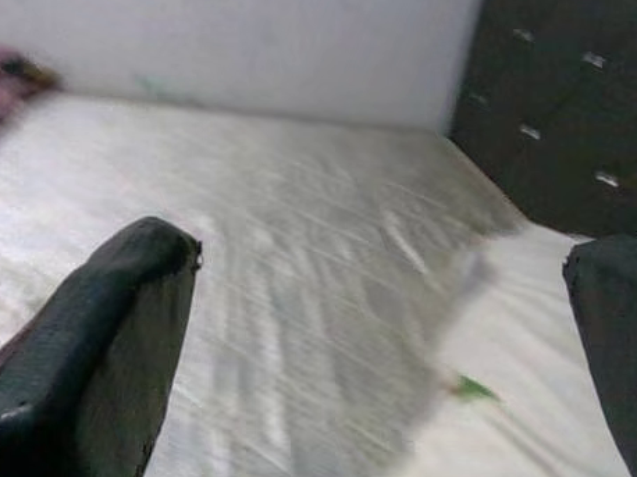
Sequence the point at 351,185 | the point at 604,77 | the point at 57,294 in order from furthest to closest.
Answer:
the point at 351,185 > the point at 604,77 > the point at 57,294

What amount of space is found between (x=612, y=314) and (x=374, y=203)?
1.06 metres

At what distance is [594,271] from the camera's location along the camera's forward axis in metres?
0.09

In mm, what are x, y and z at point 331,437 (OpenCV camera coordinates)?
(15, 214, 617)

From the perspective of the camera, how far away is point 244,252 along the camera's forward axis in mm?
912

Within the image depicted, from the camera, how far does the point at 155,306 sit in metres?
0.08

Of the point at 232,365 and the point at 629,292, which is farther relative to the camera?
the point at 232,365

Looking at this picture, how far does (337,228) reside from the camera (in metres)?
1.02

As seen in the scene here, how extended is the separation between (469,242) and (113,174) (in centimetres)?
68.2

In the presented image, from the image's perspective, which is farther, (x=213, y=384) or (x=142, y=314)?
(x=213, y=384)

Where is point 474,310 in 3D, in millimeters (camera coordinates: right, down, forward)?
(183, 84, 660)

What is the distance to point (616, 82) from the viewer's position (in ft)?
3.14

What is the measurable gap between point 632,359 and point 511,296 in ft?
1.97

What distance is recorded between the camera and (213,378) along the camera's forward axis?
2.181 feet

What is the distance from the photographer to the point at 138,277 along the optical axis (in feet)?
0.25

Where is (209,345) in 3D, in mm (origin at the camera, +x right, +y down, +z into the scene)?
(-135, 133, 713)

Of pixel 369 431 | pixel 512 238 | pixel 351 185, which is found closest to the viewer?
pixel 369 431

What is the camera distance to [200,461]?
0.57 metres

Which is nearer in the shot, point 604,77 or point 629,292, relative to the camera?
point 629,292

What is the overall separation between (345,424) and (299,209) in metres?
0.51

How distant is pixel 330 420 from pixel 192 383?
0.16 metres

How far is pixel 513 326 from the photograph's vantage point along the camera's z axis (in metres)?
0.60

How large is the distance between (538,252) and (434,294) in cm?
19.1
